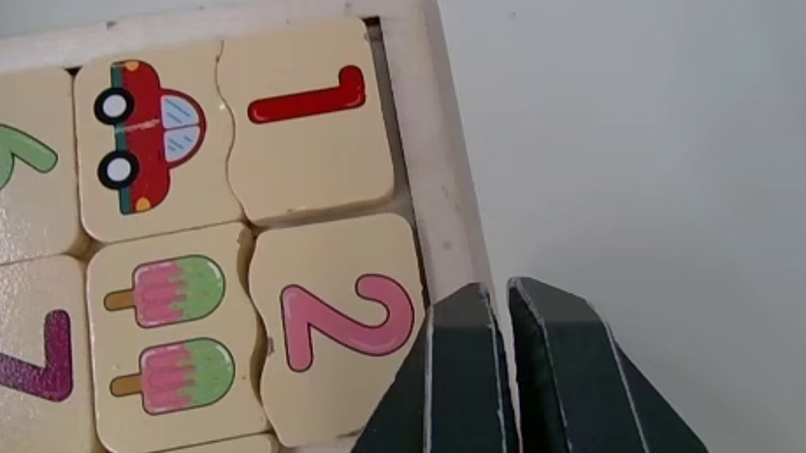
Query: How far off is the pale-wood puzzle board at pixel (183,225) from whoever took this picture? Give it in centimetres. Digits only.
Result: 11.5
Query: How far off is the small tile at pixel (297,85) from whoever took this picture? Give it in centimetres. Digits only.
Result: 11.9
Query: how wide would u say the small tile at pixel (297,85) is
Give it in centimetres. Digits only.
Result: 2.5
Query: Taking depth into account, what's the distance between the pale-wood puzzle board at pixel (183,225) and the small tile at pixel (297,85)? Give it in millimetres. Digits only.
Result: 31
